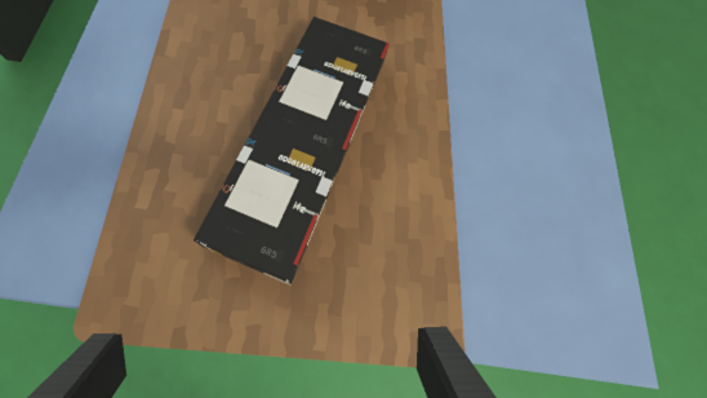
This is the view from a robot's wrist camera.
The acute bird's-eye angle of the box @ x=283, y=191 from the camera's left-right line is 70°.
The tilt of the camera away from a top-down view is 19°.
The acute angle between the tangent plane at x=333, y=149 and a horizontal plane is 0°.
